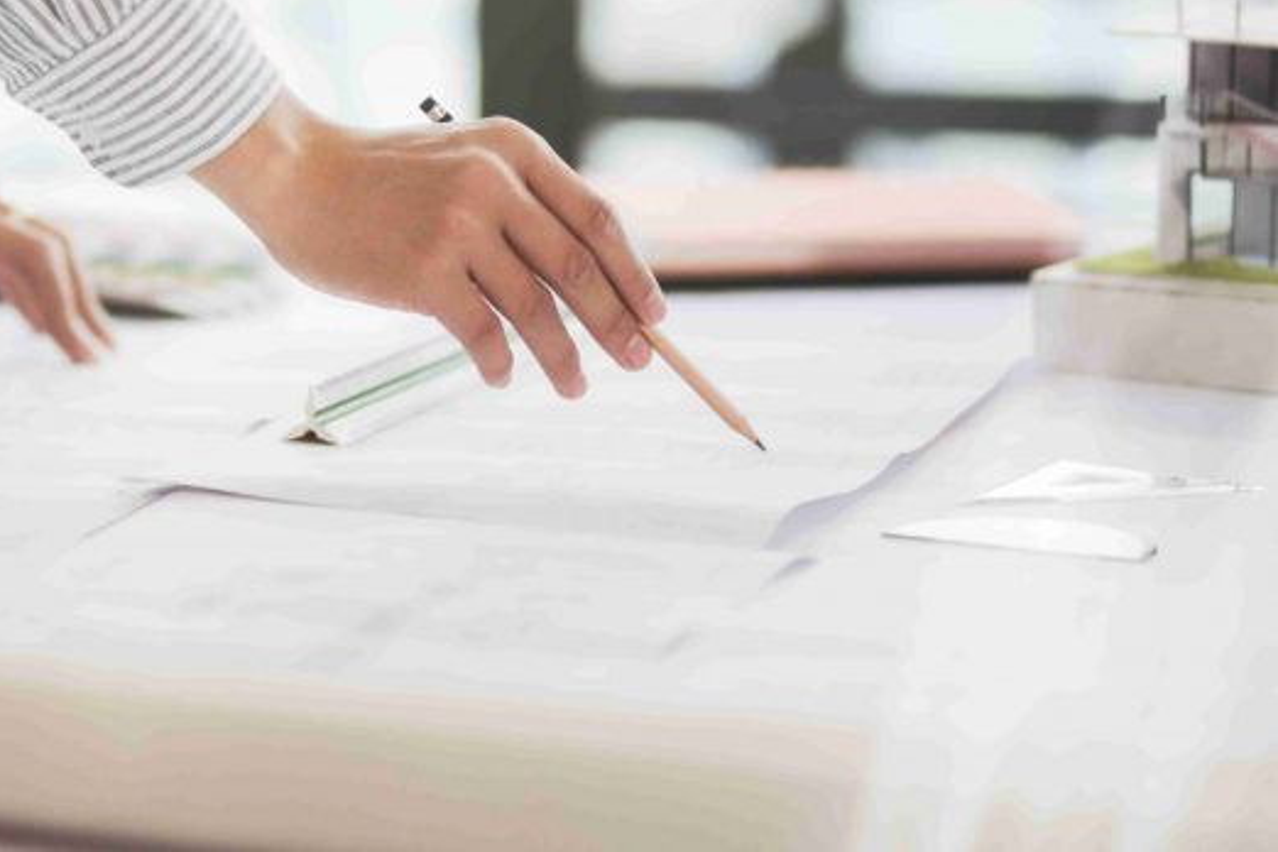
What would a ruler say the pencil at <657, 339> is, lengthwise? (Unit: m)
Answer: 0.18
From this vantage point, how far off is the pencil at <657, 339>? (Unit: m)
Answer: 1.40
